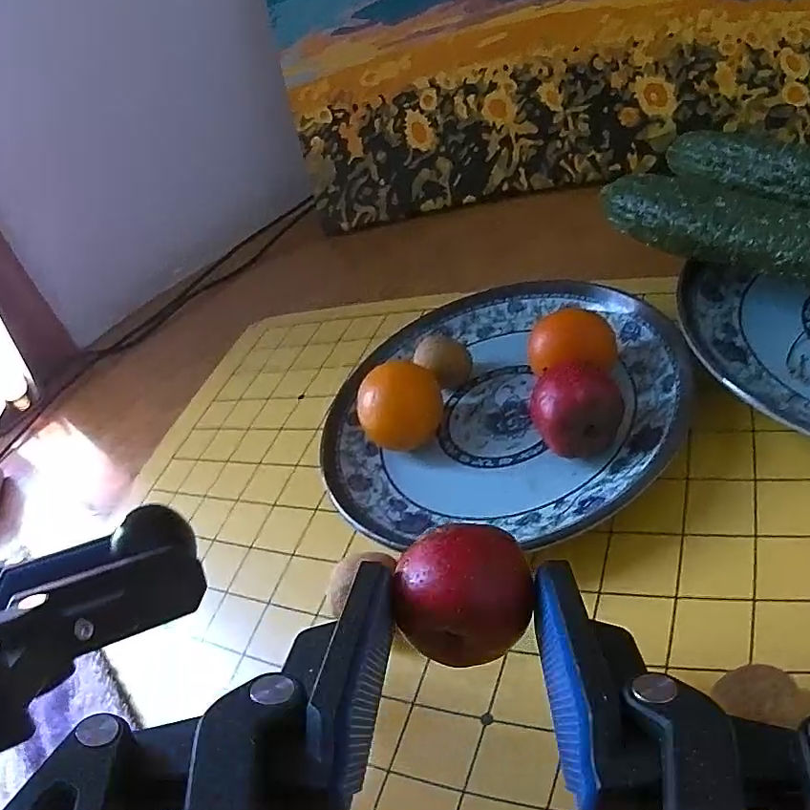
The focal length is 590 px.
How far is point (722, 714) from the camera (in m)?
0.07
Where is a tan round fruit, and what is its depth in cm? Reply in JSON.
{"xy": [753, 689], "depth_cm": 11.6}
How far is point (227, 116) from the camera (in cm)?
45.6
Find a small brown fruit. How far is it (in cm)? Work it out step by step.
Location: (441, 358)
Edge pixels: (423, 339), (467, 379)
Size in the image = √((467 - 423)² + (379 - 339)²) = 59 px
Real size ≈ 2.5 cm
Distance from the camera = focal length × real size / size in the image = 590 × 2.5 / 59 = 25.0 cm
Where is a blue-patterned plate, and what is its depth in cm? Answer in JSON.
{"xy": [641, 446], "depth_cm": 19.6}
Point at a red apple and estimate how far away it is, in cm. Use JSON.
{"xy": [466, 591], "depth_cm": 11.0}
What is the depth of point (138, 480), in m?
0.29
